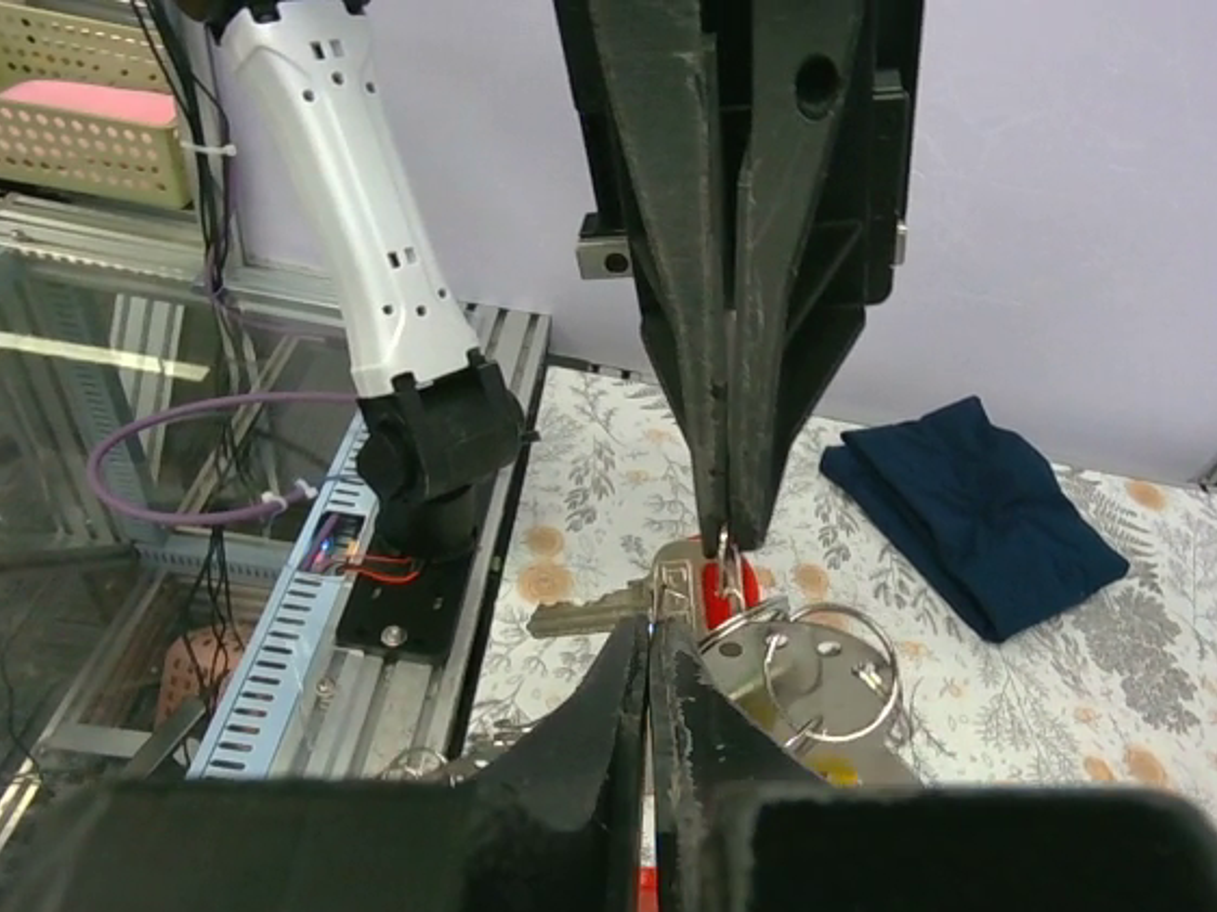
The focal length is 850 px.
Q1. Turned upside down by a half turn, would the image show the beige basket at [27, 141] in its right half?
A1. Yes

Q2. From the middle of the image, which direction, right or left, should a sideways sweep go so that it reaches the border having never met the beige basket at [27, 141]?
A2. Right

